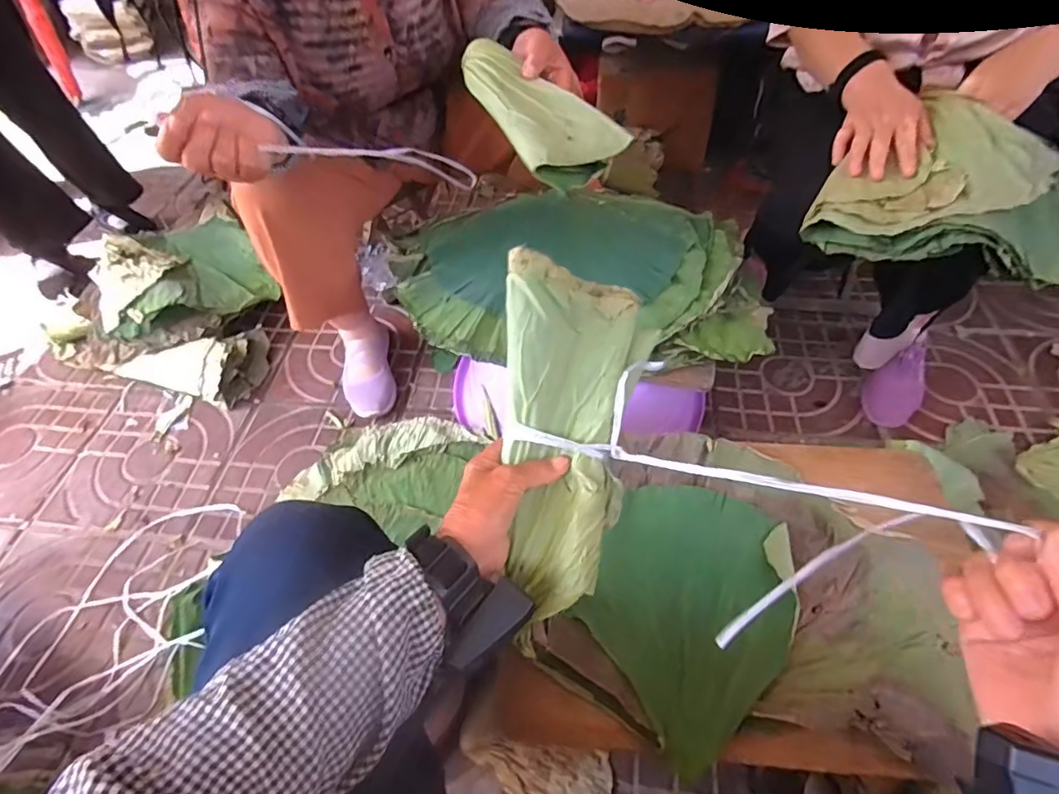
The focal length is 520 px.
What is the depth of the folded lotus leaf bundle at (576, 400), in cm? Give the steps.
Endpoints: (546, 255), (538, 622)
Actual span: about 31.5 cm
Span in the image = sqrt((546 - 538)^2 + (622 - 255)^2) = 367 px
Distance = focal length * actual span / span in the image = 520 * 31.5 / 367 = 44.6 cm
